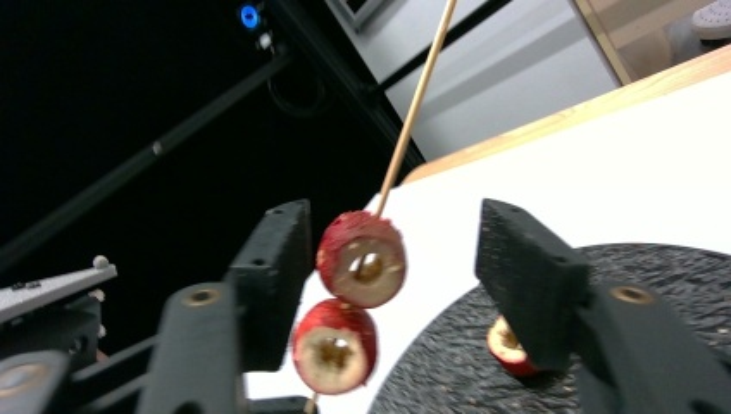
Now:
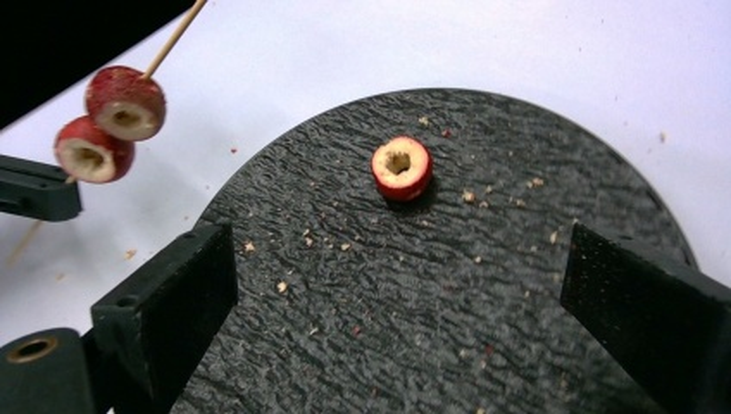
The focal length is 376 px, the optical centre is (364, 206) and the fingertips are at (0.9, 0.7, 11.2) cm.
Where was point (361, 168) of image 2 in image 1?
[481, 357]
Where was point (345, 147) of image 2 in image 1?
[460, 344]
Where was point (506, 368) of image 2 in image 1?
out of view
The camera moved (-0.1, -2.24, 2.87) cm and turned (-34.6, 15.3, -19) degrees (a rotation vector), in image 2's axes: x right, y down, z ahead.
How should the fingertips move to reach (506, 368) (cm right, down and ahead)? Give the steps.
In image 1: out of view, so can't triangulate
Estimated depth: about 13.1 cm
Right of the camera = (x - centre x) * depth / focal length = (506 - 364) * 13.1 / 376 = 4.9 cm
Down from the camera = (y - centre y) * depth / focal length = (368 - 206) * 13.1 / 376 = 5.6 cm
From the fingertips = (right, down, depth) - fingertips = (4.9, 5.6, 13.1) - (0.9, 0.7, 11.2) = (4.0, 4.9, 1.9) cm
If I closed now, would that point be between the fingertips? no
